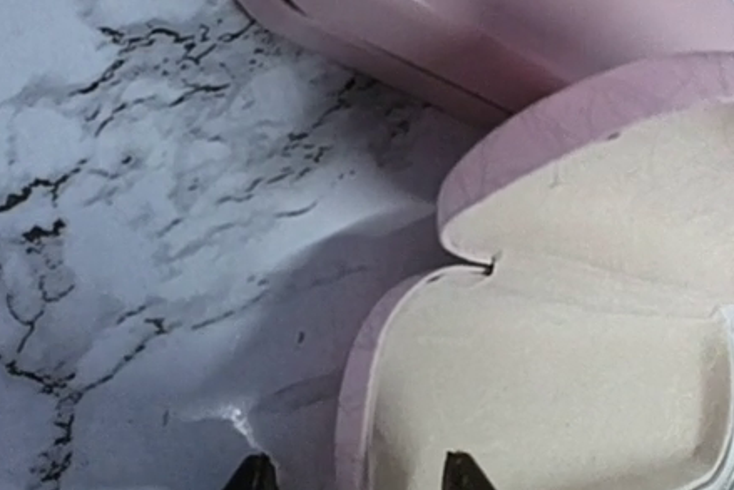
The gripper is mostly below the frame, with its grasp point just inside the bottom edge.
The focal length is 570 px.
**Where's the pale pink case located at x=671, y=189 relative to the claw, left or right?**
right

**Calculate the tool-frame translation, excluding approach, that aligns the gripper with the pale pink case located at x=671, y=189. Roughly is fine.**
6 centimetres right; 4 centimetres up

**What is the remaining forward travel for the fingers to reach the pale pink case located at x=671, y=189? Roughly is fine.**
3 centimetres

